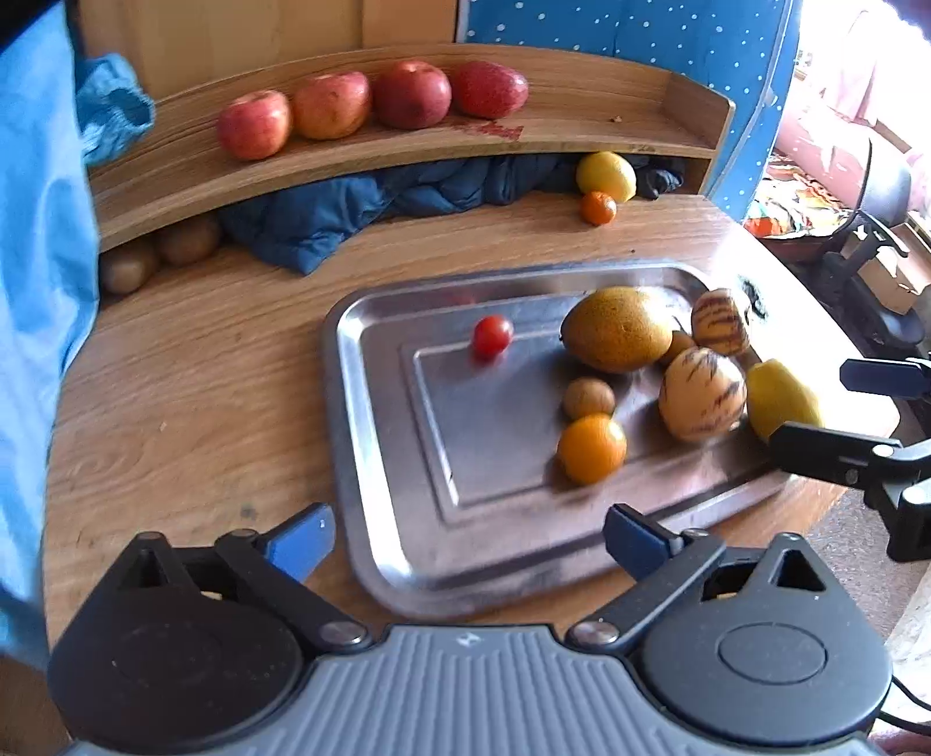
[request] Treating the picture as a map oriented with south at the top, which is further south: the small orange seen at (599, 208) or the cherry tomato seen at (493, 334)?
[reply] the small orange
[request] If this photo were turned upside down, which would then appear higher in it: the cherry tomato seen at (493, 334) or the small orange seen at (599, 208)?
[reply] the cherry tomato
